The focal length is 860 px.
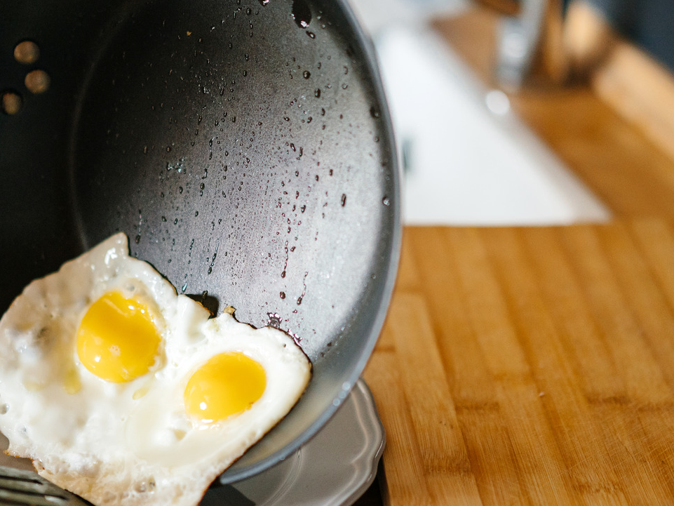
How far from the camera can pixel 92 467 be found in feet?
1.80

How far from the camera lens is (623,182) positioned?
3.66 ft

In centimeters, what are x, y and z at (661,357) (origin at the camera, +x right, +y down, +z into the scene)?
(26, 9, 71)

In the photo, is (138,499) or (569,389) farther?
(569,389)

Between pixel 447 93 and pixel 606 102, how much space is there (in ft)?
0.80

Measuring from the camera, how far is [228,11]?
576 mm

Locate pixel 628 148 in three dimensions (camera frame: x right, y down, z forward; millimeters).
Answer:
(401, -144, 1202)

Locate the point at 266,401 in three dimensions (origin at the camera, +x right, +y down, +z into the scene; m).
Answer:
(-0.05, 0.09, 0.55)

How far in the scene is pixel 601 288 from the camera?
807 mm

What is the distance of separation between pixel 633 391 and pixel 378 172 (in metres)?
0.31

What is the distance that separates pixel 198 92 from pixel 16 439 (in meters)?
0.27

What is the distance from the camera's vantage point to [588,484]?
0.58 meters

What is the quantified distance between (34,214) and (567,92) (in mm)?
952

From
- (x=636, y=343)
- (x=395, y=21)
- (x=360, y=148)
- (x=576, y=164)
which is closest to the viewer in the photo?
(x=360, y=148)

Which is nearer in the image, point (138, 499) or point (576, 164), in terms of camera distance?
point (138, 499)

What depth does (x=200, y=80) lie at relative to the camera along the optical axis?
60 cm

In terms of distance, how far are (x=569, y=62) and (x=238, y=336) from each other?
1.00m

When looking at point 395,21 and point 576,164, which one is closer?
point 576,164

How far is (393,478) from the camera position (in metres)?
0.57

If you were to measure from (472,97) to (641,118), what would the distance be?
24 centimetres

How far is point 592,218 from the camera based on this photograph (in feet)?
3.24

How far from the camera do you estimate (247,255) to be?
59cm

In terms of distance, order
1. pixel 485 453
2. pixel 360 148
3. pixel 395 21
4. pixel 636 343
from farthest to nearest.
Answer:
pixel 395 21, pixel 636 343, pixel 485 453, pixel 360 148
